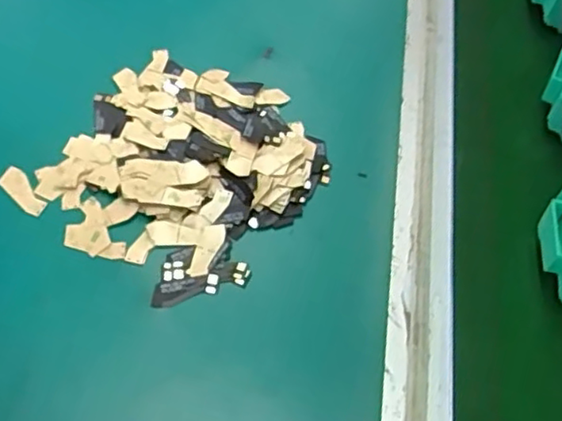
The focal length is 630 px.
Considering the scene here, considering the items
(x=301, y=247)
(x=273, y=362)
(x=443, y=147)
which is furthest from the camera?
(x=443, y=147)

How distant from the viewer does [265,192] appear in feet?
1.220

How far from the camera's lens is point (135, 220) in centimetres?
36.3

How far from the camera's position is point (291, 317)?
34.3 cm

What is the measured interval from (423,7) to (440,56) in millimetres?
51

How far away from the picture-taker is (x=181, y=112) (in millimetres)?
404

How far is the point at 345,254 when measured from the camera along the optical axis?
36.7 centimetres

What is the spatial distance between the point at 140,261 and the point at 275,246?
76mm

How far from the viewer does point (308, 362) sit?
33.4cm

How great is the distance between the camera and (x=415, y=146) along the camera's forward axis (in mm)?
409

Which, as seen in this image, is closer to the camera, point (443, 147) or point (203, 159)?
point (203, 159)

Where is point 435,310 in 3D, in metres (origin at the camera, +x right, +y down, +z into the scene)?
(0.086, 0.056, 0.349)

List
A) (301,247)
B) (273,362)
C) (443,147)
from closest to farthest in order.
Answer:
(273,362), (301,247), (443,147)

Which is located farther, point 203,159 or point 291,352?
point 203,159

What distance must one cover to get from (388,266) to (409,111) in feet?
0.393

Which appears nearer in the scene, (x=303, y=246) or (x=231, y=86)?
(x=303, y=246)

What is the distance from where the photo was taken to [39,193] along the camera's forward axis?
0.372m

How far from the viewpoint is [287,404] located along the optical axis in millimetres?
327

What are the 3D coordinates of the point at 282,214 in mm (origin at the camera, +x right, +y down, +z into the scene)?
(1, 2, 374)

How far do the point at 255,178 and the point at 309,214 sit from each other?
1.54 inches

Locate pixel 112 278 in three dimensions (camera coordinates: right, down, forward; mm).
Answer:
(-92, 37, 348)

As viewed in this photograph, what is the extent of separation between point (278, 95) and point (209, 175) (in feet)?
0.284

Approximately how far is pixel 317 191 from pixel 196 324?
111mm
